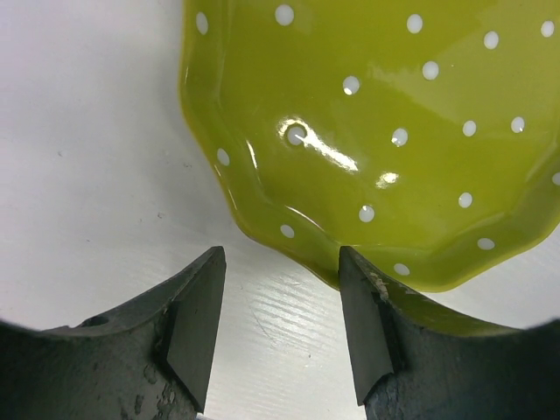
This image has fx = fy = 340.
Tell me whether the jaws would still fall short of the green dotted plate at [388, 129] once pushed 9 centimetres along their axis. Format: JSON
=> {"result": false}
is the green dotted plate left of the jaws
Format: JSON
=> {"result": false}
